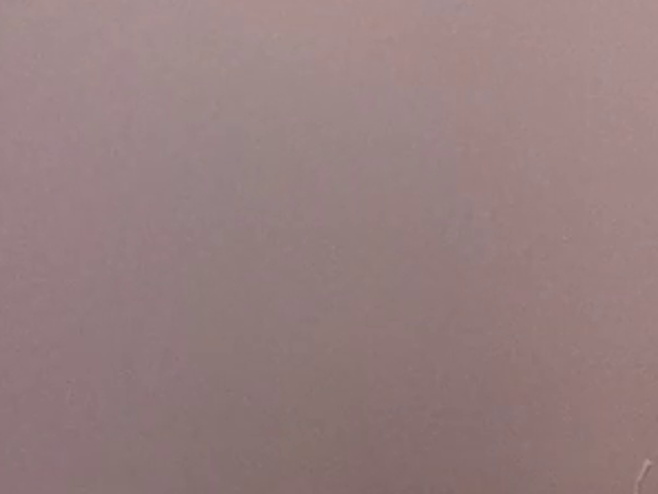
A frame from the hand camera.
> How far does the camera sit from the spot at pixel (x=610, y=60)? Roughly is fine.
around 17 inches
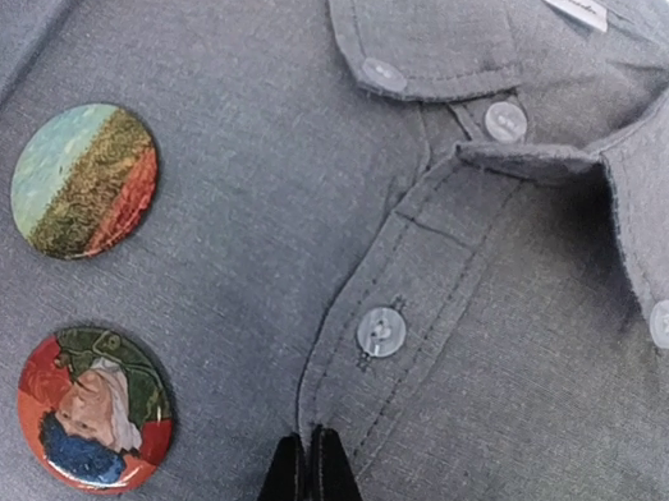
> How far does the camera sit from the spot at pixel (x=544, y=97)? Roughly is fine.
around 5 inches
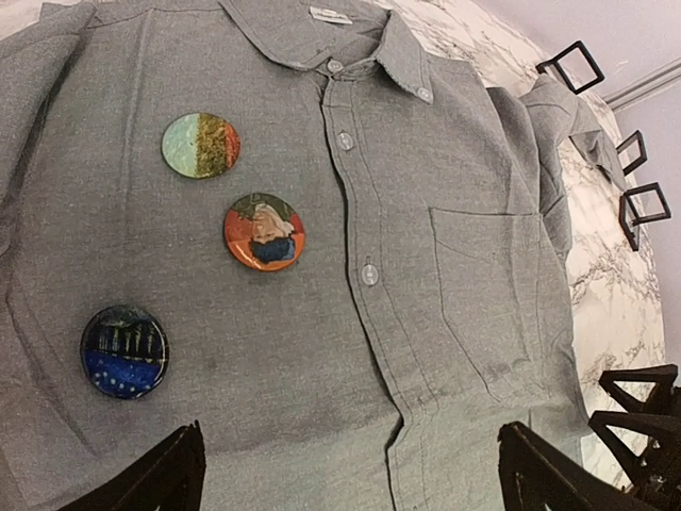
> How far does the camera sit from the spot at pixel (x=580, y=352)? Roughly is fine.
around 12 inches
